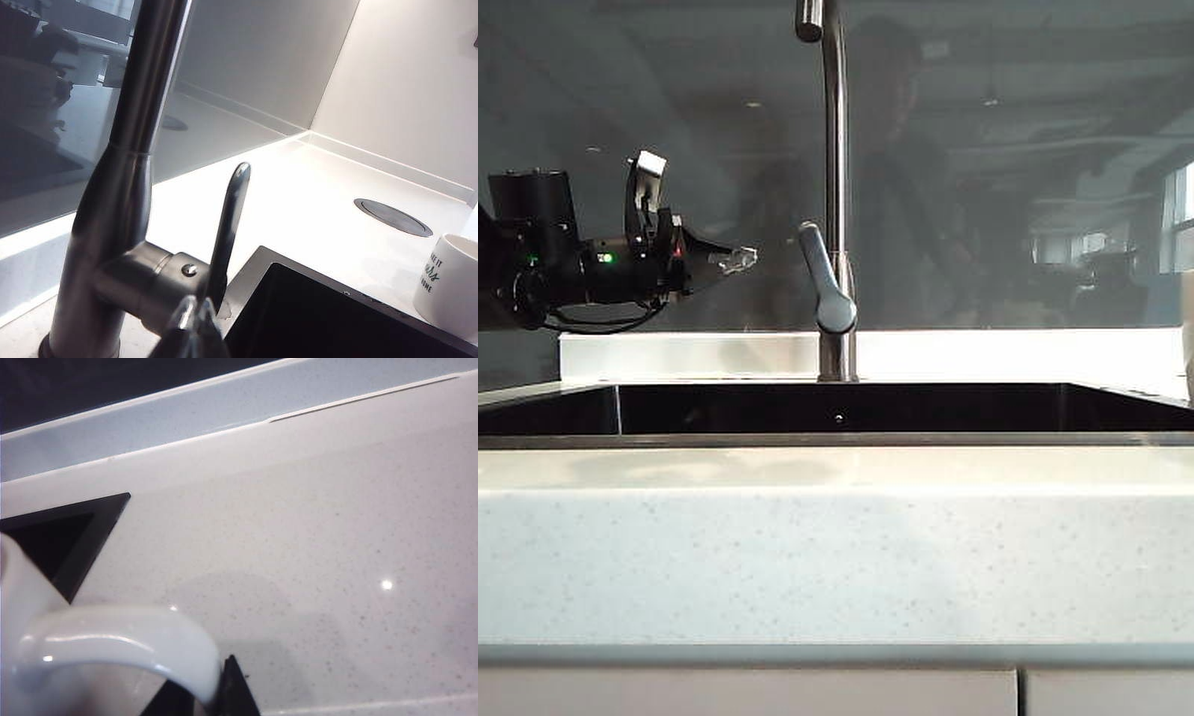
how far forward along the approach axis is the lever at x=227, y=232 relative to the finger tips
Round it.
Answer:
6 centimeters
